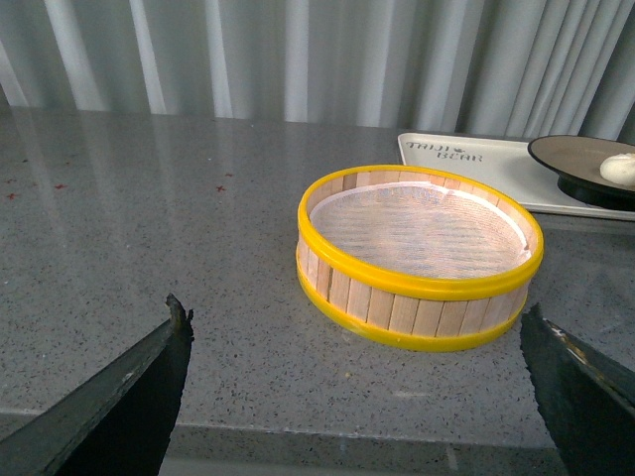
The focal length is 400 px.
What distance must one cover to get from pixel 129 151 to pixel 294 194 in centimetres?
30.1

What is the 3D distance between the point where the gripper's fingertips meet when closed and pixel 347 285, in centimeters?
19.5

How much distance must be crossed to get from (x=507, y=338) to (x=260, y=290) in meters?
0.211

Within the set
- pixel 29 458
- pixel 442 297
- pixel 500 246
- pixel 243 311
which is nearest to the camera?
pixel 29 458

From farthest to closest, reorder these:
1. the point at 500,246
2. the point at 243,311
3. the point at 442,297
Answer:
1. the point at 500,246
2. the point at 243,311
3. the point at 442,297

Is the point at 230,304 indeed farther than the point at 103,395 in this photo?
Yes

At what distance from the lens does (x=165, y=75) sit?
2.503ft

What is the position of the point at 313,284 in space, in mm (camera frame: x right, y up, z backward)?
(-3, -33, -334)

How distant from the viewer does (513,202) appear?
0.388m

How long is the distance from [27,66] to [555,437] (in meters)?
0.995

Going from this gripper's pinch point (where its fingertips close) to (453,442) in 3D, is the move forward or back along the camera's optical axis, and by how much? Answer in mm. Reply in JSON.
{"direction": "forward", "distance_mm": 141}

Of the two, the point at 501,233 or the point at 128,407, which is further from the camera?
the point at 501,233

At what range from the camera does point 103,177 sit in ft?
1.778

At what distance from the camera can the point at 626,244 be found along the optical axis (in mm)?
457

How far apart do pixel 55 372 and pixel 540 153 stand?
25.45 inches

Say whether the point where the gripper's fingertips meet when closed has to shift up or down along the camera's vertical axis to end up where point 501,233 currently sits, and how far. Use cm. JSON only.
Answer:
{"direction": "up", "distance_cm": 3.2}

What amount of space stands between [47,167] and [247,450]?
52.4cm

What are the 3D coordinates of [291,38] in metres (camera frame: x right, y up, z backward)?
(-0.047, 0.374, -0.714)

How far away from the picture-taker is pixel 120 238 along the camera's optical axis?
1.360ft

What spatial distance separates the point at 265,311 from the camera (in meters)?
0.331

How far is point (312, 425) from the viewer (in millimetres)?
246

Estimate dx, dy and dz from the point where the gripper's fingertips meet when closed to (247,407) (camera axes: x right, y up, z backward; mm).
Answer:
(-54, -84, -154)

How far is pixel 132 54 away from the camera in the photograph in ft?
2.494

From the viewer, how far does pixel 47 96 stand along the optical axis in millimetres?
807

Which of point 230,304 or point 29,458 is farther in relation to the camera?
point 230,304

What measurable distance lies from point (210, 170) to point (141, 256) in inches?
8.99

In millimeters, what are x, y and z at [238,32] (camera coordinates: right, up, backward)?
(-143, 388, -719)
